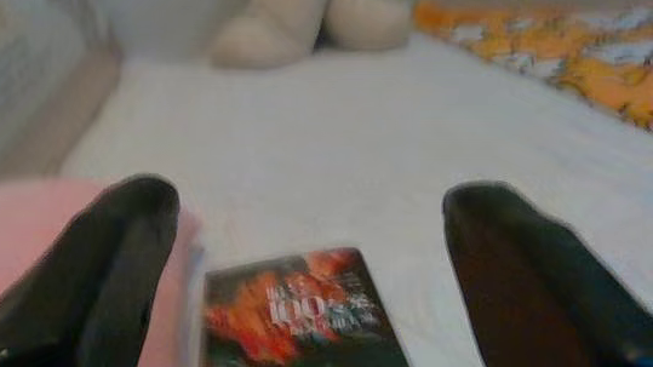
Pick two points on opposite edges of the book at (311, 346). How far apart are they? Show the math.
Actual span ≈ 14.0 cm
Endpoints: (204, 346), (399, 346)
Span in pixels = 399 - 204 = 195 px
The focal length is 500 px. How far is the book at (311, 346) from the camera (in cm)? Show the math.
Distance = focal length × actual span / span in pixels = 500 × 14.0 / 195 = 35.9 cm
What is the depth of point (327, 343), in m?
0.356
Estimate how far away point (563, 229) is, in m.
0.077
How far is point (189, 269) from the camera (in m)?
0.454
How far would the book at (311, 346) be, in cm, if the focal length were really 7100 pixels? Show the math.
Distance = focal length × actual span / span in pixels = 7100 × 14.0 / 195 = 509.7 cm
